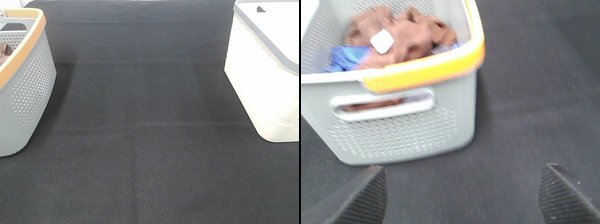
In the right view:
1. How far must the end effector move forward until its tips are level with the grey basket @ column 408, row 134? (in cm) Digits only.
24.1
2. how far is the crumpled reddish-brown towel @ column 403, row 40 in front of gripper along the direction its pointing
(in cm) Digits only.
41.3
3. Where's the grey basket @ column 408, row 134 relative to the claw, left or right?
left
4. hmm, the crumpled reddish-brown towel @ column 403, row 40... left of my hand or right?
left
